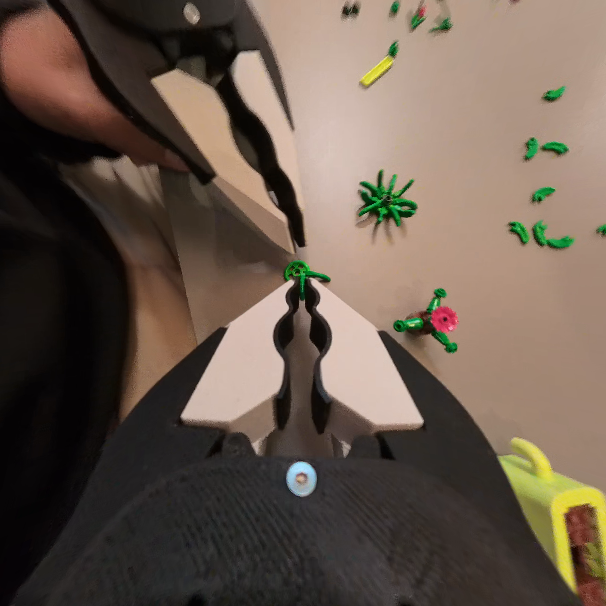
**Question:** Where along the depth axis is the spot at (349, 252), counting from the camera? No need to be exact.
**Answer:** 19cm

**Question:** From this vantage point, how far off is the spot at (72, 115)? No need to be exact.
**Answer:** 13cm

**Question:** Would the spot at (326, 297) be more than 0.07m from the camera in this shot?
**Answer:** yes

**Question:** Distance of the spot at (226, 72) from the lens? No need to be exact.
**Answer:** 13cm

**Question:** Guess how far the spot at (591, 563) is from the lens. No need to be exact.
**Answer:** 12cm

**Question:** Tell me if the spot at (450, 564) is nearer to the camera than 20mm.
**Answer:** no

